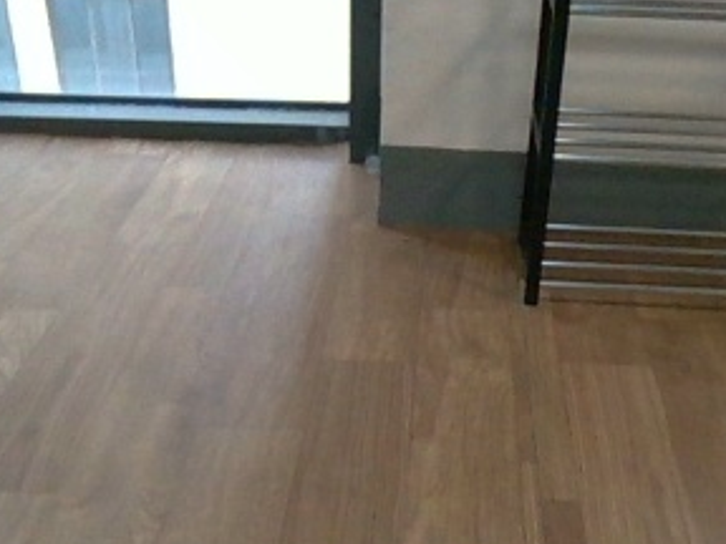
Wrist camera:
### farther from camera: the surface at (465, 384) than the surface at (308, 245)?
No.

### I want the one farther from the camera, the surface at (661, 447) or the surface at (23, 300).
surface at (23, 300)

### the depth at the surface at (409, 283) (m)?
1.27

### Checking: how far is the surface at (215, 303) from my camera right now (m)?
1.23

